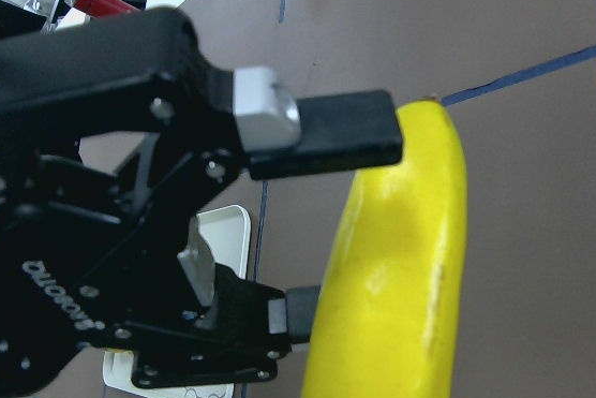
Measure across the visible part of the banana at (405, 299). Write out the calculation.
Physical size ≈ 3.8 cm
Edge pixels: (321, 290), (458, 305)
Size in pixels = √((458 − 321)² + (305 − 290)²) = 138 px
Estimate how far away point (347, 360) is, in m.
0.13
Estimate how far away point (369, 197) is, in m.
0.15
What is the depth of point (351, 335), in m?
0.13
